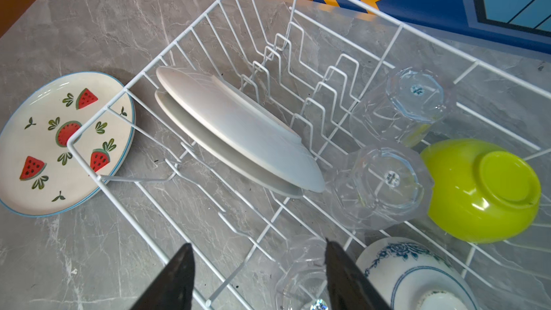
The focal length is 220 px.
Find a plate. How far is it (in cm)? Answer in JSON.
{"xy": [226, 113], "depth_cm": 15.8}
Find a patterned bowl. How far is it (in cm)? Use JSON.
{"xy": [427, 293], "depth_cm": 18.8}
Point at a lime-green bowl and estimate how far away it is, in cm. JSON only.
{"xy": [486, 191], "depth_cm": 21.2}
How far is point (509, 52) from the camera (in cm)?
36.7
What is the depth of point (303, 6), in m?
0.431
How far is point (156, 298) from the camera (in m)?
0.065
